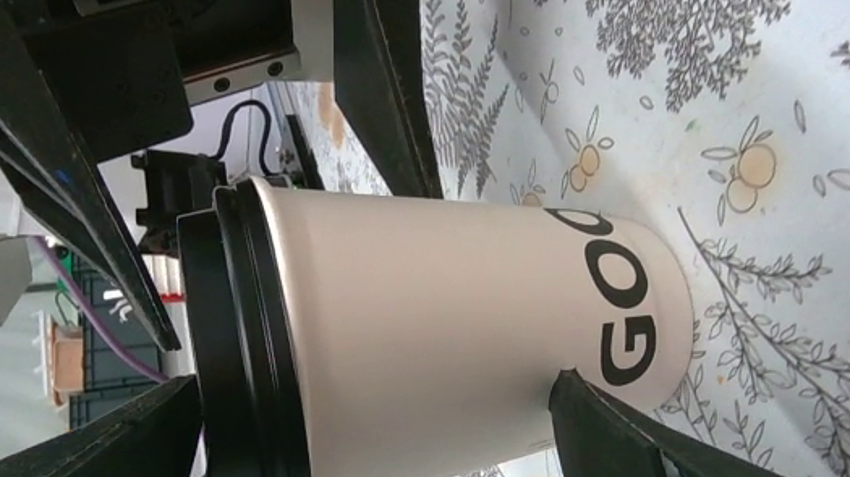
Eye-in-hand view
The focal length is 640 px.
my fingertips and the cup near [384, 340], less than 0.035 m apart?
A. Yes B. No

A

